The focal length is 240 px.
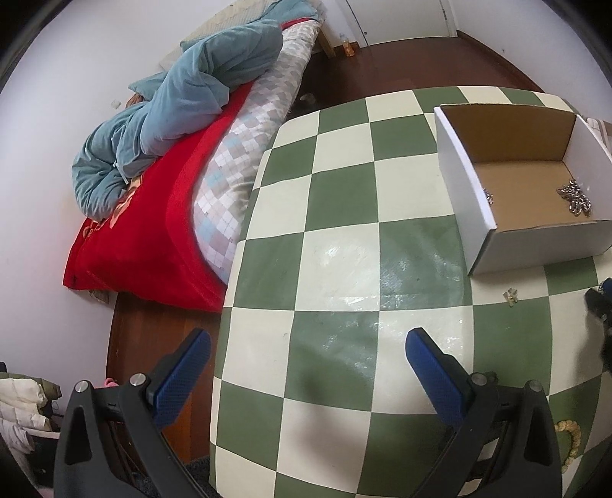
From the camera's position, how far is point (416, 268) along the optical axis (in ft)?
0.575

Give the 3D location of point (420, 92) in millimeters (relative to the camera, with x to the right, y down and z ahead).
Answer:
(167, -249, 253)

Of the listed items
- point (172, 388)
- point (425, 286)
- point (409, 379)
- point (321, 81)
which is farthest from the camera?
point (321, 81)

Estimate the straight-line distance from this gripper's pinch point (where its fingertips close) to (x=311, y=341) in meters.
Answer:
0.069

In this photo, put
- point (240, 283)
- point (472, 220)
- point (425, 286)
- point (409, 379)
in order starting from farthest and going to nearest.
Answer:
1. point (240, 283)
2. point (425, 286)
3. point (409, 379)
4. point (472, 220)

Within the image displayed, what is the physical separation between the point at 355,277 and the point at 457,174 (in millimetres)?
118

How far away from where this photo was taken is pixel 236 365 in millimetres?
211

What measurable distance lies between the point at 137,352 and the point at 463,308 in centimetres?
152.8

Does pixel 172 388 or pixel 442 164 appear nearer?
pixel 172 388

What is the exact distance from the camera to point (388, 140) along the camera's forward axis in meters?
0.241

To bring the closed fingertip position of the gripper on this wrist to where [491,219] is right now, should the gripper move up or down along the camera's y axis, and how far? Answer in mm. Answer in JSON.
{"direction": "up", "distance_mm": 56}

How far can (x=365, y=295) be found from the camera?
0.186 meters

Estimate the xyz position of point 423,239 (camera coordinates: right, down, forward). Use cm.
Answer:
(9.8, -1.7, 18.1)

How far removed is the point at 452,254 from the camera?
16.5 centimetres

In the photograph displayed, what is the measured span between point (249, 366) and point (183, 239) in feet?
0.731

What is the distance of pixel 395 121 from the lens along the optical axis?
0.248 metres

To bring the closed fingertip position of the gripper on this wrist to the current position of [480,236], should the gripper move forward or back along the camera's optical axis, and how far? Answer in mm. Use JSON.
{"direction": "back", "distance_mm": 21}

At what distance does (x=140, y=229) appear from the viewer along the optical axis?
357 mm

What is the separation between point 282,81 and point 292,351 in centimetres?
64.6

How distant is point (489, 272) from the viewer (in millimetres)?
144

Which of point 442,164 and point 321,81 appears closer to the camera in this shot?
point 442,164

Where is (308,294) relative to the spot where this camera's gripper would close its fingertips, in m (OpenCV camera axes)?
(0.001, -0.004, 0.079)

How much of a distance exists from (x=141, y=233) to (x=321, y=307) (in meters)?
0.373

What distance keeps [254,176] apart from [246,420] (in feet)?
1.144

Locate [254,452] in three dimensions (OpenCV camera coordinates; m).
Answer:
(-0.051, 0.183, 0.163)

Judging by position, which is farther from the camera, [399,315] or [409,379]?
[399,315]

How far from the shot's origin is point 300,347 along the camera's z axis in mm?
192
